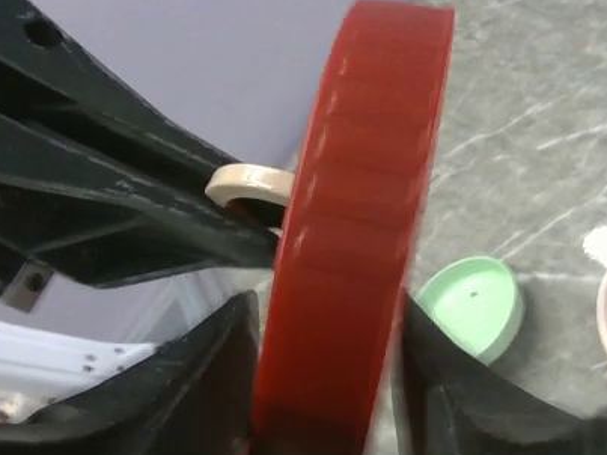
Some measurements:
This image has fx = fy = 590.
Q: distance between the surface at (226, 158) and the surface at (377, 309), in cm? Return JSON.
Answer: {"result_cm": 7.5}
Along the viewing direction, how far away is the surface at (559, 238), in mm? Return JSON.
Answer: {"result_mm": 499}
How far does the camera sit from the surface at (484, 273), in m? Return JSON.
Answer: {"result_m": 0.532}
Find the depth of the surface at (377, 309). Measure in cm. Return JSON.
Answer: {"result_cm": 9.2}
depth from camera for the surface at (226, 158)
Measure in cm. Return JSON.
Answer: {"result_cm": 15.3}
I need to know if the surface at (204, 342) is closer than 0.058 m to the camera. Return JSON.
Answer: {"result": false}
